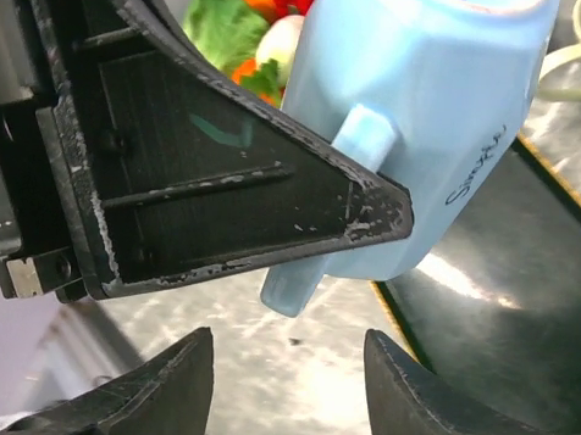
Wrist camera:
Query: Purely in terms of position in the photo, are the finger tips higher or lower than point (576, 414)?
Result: higher
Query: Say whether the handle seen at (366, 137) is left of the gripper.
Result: nope
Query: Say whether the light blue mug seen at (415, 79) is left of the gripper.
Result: nope
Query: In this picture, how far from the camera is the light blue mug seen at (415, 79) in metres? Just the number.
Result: 0.122
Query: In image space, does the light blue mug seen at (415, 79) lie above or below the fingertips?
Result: above
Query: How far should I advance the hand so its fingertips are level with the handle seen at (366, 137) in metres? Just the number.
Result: 0.034
